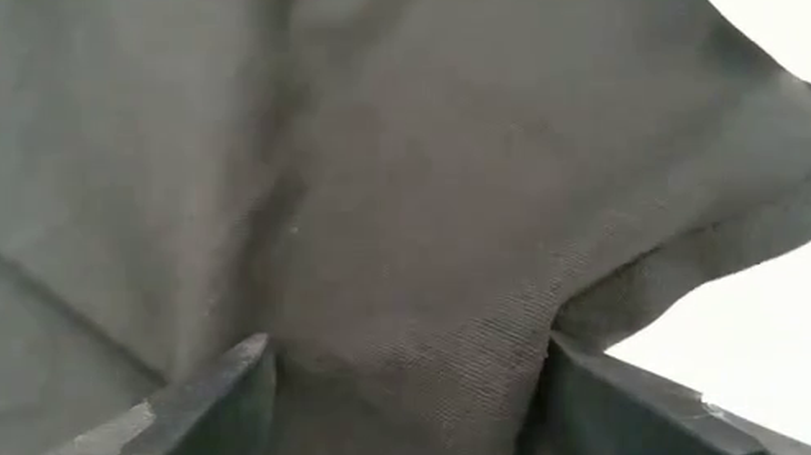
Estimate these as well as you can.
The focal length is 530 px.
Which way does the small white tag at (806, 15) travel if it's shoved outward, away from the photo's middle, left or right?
right
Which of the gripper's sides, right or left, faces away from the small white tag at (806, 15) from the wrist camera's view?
left
